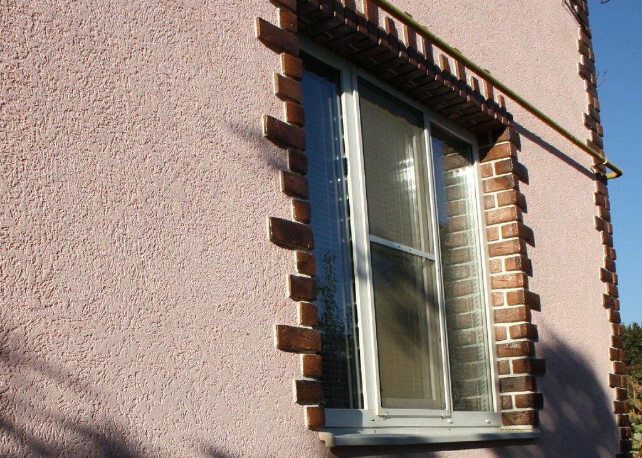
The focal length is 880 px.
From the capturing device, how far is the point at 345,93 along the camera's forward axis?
400 cm

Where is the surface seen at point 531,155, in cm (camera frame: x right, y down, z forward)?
(126, -44, 525)

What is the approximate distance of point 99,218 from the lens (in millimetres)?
2553

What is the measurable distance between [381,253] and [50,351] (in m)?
1.95

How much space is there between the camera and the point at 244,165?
311cm

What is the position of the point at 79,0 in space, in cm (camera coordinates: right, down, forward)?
(-73, -70, 266)

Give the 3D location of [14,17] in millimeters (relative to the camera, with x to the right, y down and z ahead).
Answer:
(-859, -591, 2453)

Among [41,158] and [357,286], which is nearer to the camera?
[41,158]

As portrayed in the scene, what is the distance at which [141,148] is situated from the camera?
9.00 feet

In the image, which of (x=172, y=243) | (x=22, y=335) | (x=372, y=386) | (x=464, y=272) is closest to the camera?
(x=22, y=335)

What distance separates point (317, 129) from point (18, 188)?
168cm

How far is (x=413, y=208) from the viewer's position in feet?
14.3

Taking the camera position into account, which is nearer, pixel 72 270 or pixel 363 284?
pixel 72 270

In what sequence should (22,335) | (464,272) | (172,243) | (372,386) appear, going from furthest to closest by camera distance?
1. (464,272)
2. (372,386)
3. (172,243)
4. (22,335)

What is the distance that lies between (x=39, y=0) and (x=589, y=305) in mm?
4006

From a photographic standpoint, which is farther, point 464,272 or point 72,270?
point 464,272

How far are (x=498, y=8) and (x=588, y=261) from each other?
1.68 meters

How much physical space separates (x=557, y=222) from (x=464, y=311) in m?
1.11

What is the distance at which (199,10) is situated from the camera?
3121 mm

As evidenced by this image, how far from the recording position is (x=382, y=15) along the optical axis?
13.5 feet

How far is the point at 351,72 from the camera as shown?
4.09 meters

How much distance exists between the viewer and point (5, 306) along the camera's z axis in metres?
2.24

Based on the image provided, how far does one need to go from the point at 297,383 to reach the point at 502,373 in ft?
6.35
